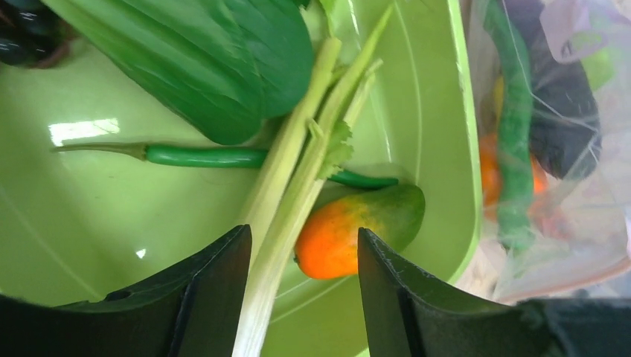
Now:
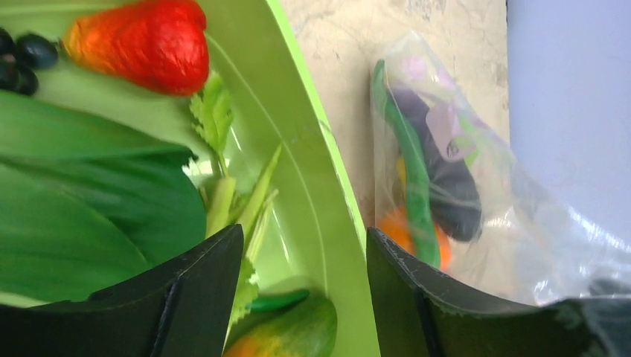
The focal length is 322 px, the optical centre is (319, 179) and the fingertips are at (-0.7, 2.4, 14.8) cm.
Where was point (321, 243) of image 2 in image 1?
[419, 133]
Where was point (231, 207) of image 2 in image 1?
[333, 69]
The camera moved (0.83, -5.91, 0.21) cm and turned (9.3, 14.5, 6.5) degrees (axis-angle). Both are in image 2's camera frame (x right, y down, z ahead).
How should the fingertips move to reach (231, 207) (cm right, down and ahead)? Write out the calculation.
Same point in image 1: (333, 69)
Lens distortion: small
Without the rotation = (333, 69) rotated by (-9.3, -14.5, -6.5) degrees = (242, 127)
Shift in y = 127 - 207 = -80 px
Pixels from centre = 127 - 179 = -52 px
Depth = (focal length · move down - pixels from centre · move ahead) / shift = (322 · (-5.91) - (-52) · 0.21) / (-80) = (-1903.02 - (-10.92)) / (-80) = -1892.1 / (-80) = 23.7 cm
Right of the camera = (x - centre x) · depth / focal length = (231 - 319) · 23.7 / 322 = -6.5 cm
Down from the camera = (y - centre y) · depth / focal length = (207 - 179) · 23.7 / 322 = 2.1 cm
Offset = (right, down, depth) - fingertips = (-6.5, 2.1, 23.7) - (-0.7, 2.4, 14.8) = (-5.8, -0.3, 8.9) cm
Between the fingers? no
